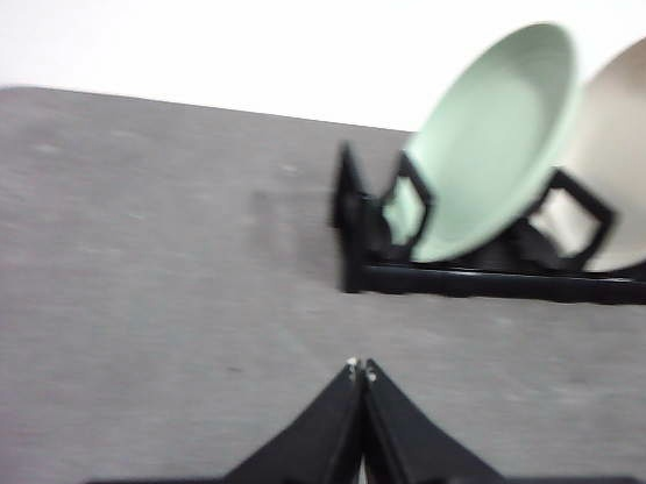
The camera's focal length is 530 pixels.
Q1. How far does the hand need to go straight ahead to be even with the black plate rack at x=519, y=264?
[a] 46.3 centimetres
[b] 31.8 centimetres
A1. b

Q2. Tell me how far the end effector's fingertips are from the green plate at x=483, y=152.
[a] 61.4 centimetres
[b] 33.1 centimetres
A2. b

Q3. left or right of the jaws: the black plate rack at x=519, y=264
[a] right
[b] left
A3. a

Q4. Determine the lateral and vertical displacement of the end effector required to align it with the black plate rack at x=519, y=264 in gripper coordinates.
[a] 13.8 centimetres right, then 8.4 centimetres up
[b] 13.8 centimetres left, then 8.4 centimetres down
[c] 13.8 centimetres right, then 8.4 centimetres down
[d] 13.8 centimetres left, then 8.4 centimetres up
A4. c

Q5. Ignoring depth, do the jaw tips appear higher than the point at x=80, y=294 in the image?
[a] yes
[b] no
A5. b

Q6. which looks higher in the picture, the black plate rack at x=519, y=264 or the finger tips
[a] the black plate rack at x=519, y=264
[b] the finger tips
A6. a

